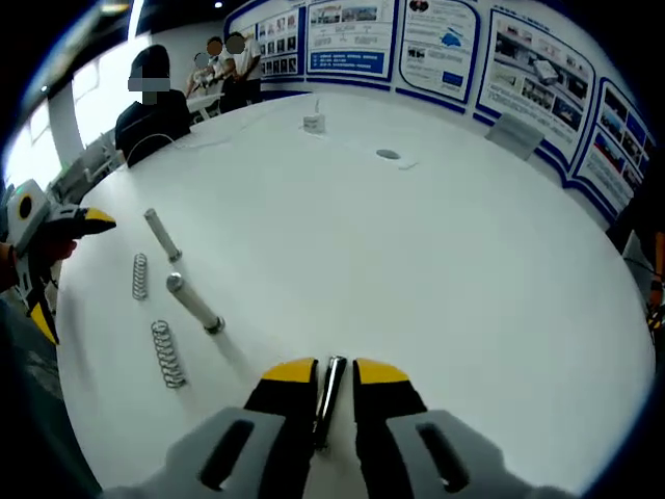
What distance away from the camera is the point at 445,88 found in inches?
50.85

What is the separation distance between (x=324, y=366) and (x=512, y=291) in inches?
7.52

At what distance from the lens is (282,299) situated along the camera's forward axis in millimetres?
156

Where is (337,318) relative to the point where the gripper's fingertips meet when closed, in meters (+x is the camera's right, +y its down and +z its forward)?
(-0.003, -0.019, 0.023)

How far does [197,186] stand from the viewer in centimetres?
26.1

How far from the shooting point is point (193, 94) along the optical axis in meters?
1.673

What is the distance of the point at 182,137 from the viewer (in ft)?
1.518

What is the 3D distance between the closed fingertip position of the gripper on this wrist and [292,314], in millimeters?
47

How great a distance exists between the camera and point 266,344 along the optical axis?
133 millimetres

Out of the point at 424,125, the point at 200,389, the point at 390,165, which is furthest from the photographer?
the point at 424,125

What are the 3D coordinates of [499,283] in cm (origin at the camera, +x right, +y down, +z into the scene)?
(16.1, 2.5, 17.2)

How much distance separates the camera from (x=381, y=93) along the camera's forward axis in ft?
5.660

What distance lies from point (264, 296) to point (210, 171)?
26.2cm

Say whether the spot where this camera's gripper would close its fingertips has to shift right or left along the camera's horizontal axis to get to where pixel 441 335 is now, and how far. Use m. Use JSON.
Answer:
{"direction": "right", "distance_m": 0.073}

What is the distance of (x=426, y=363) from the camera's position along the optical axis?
127 mm

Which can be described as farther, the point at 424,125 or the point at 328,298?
the point at 424,125

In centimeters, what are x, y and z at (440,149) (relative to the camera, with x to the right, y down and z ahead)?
(22.4, -23.3, 39.2)

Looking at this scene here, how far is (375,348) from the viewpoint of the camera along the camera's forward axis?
135 mm

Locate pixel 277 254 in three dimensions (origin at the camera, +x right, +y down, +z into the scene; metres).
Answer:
(-0.050, -0.003, 0.184)

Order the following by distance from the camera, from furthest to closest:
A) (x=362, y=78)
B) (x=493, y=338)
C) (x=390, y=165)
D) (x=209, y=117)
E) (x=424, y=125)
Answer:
(x=362, y=78)
(x=209, y=117)
(x=424, y=125)
(x=390, y=165)
(x=493, y=338)

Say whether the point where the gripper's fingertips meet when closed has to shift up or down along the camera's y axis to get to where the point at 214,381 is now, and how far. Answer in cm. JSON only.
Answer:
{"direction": "down", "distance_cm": 2.0}

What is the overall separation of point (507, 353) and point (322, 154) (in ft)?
1.149

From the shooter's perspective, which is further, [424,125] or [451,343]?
[424,125]

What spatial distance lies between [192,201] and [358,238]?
22.0 cm

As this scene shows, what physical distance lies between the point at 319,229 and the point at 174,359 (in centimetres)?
17.1

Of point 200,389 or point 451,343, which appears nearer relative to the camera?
point 200,389

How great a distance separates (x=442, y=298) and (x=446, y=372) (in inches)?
2.40
